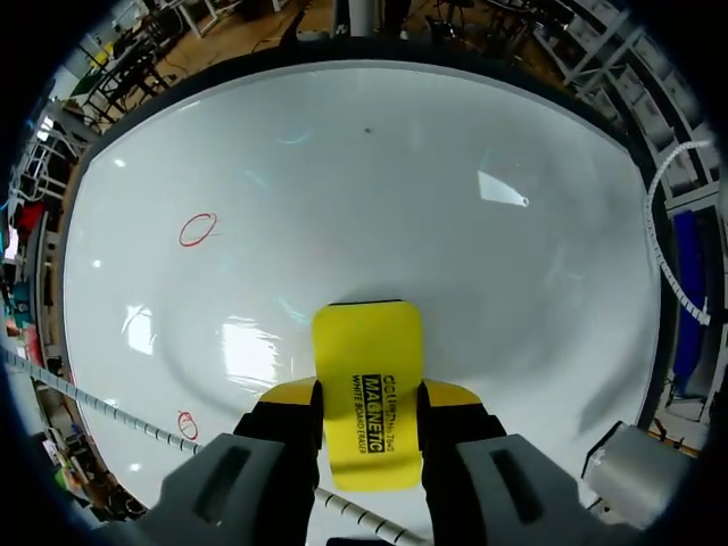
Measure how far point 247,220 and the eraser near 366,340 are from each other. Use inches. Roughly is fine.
4 in

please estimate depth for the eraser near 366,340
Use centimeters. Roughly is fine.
10 cm

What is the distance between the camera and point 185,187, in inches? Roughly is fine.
5 in

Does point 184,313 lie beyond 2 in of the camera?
yes

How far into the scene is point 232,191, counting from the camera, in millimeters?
134 mm

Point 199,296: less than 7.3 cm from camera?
no

